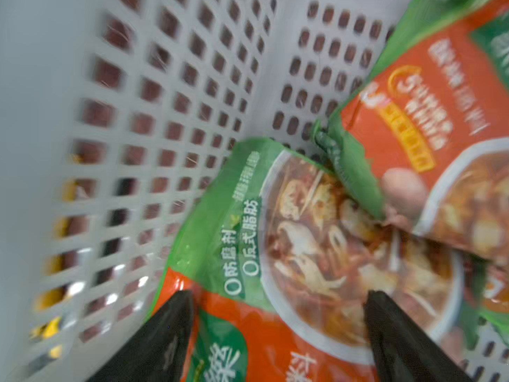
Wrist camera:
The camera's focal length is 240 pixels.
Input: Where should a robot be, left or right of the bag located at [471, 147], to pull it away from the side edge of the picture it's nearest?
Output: Left
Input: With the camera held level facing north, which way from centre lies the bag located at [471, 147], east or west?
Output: East
